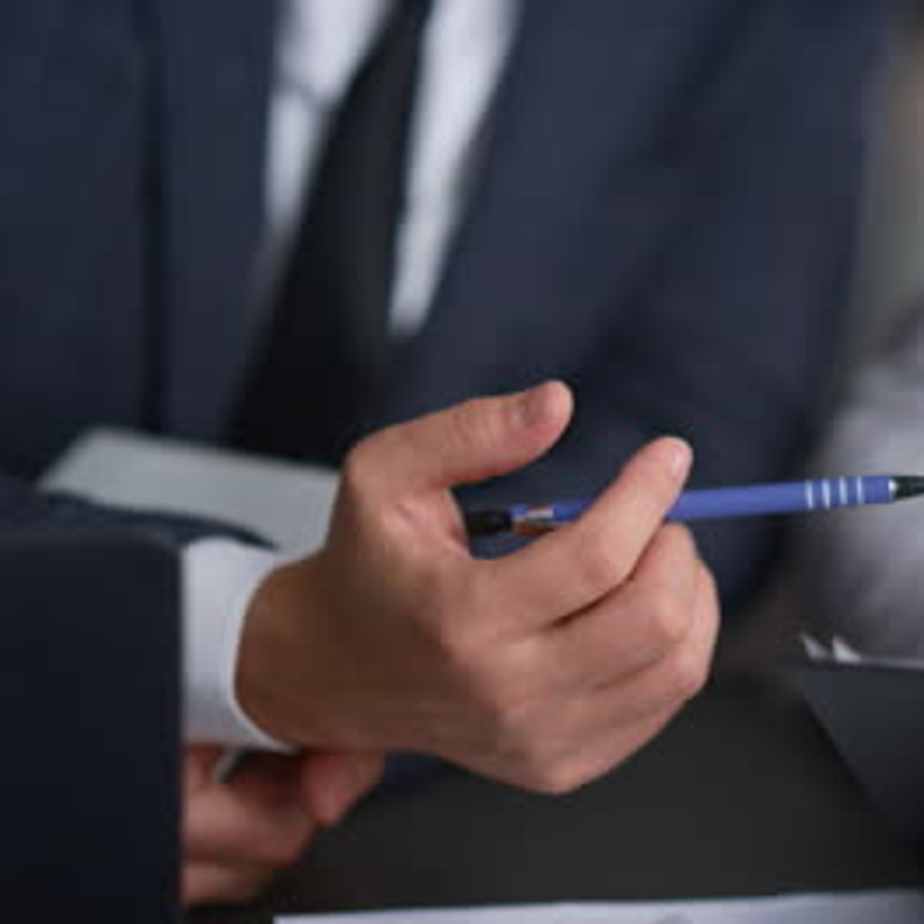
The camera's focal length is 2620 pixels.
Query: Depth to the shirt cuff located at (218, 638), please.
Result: 76.0 centimeters
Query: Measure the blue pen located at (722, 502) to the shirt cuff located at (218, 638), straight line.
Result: 15.8 centimeters
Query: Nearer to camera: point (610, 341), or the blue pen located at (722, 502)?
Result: the blue pen located at (722, 502)
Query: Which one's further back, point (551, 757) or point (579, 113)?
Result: point (579, 113)
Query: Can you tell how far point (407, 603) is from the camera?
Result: 69.6 centimeters
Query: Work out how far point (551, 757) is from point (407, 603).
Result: 7.6 centimeters
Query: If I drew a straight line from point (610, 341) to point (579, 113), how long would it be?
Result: 11.5 centimeters
